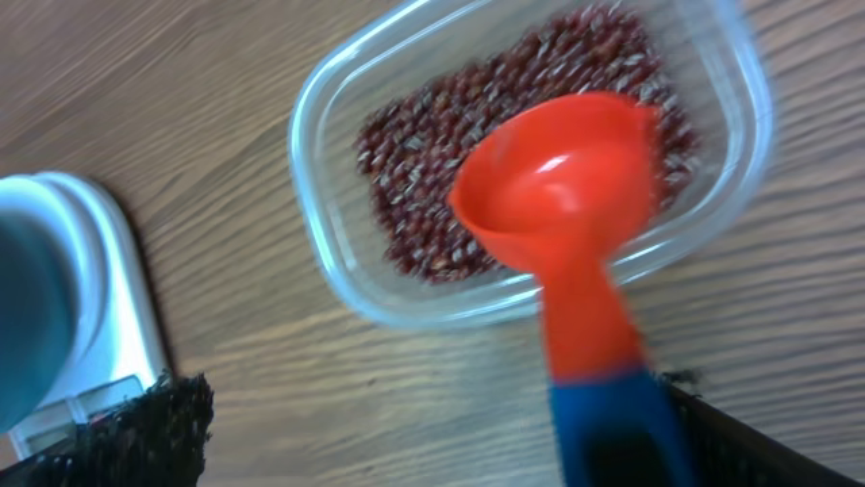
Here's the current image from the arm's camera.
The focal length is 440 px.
How far forward until the jaws are level with the white scale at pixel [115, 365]?
15.4 cm

For alignment with the white scale, is a left correction of the hand required?
Yes

